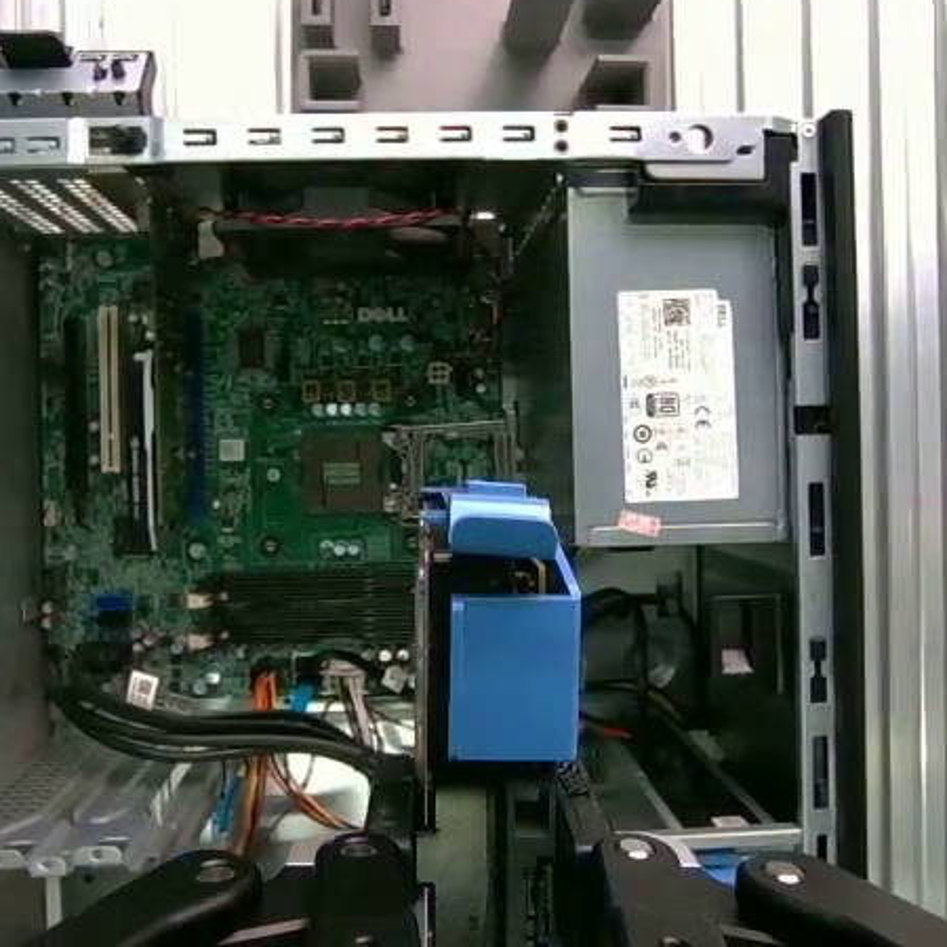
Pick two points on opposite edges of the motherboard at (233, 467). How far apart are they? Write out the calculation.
Physical size ~ 24.5 cm
Endpoints: (43, 470), (512, 465)
Apparent size = sqrt((512 - 43)**2 + (470 - 465)**2) = 469 px
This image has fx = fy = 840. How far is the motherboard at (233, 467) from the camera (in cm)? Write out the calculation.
Distance from the camera = focal length * physical size / apparent size = 840 * 24.5 / 469 = 43.9 cm
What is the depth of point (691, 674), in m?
0.451
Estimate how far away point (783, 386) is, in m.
0.306
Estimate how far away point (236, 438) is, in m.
0.440
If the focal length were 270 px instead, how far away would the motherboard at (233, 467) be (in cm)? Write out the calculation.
Distance from the camera = focal length * physical size / apparent size = 270 * 24.5 / 469 = 14.1 cm
